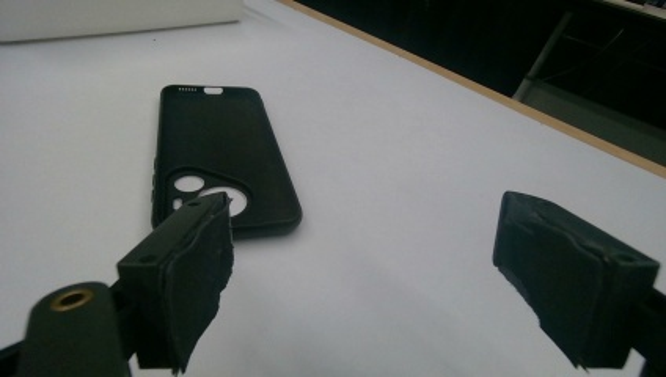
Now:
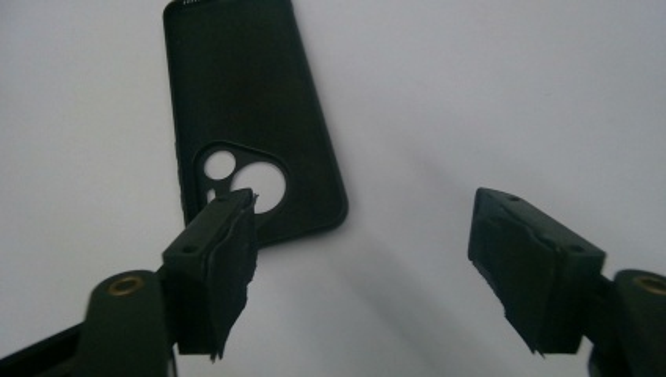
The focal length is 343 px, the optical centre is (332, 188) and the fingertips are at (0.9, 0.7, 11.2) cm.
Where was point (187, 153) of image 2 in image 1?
[162, 169]
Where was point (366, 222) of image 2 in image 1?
[320, 228]
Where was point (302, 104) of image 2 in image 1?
[266, 153]
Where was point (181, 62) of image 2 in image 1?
[169, 119]
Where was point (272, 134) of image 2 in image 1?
[239, 168]
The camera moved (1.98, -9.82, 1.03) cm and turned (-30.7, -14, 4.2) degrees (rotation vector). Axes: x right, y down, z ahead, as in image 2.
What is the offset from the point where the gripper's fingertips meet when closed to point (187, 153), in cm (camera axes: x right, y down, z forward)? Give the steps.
In image 1: (162, 169)
Lens distortion: small
Without the rotation = (162, 169) rotated by (30.7, 14, -4.2) degrees = (230, -18)
Disparity in y = -18 - 153 = -171 px
Pixels from centre = -18 - 188 = -206 px
Depth = (focal length · move down - pixels from centre · move ahead) / disparity = (343 · (-9.82) - (-206) · 1.03) / (-171) = (-3368.26 - (-212.18)) / (-171) = -3156.08 / (-171) = 18.5 cm
Right of the camera = (x - centre x) · depth / focal length = (187 - 332) · 18.5 / 343 = -7.8 cm
Down from the camera = (y - centre y) · depth / focal length = (153 - 188) · 18.5 / 343 = -1.9 cm
Offset = (right, down, depth) - fingertips = (-7.8, -1.9, 18.5) - (0.9, 0.7, 11.2) = (-8.7, -2.6, 7.3) cm
Is that point where the fingertips would close? no
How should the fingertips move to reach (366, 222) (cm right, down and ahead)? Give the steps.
In image 1: (320, 228)
Lens distortion: small
Without the rotation = (320, 228) rotated by (30.7, 14, -4.2) degrees = (406, 30)
Disparity in y = 30 - 222 = -192 px
Pixels from centre = 30 - 188 = -158 px
Depth = (focal length · move down - pixels from centre · move ahead) / disparity = (343 · (-9.82) - (-158) · 1.03) / (-192) = (-3368.26 - (-162.74)) / (-192) = -3205.52 / (-192) = 16.7 cm
Right of the camera = (x - centre x) · depth / focal length = (366 - 332) · 16.7 / 343 = 1.7 cm
Down from the camera = (y - centre y) · depth / focal length = (222 - 188) · 16.7 / 343 = 1.7 cm
Offset = (right, down, depth) - fingertips = (1.7, 1.7, 16.7) - (0.9, 0.7, 11.2) = (0.8, 1.0, 5.5) cm
Is that point where the fingertips would close? no
